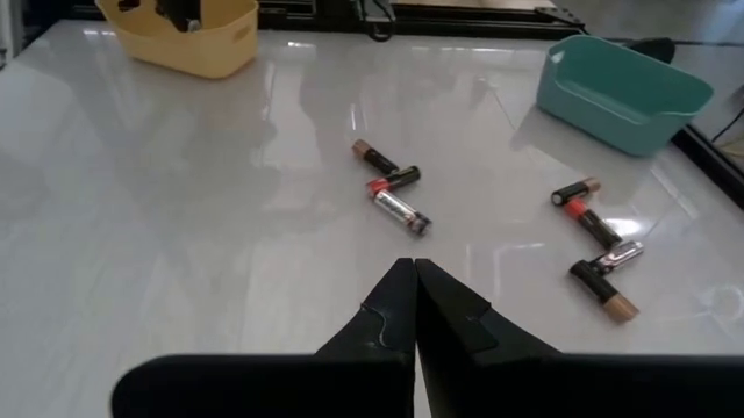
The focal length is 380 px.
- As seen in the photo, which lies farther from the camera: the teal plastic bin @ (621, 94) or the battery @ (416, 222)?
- the teal plastic bin
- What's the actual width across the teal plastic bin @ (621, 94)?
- 142 mm
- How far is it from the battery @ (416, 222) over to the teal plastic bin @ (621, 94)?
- 332 mm
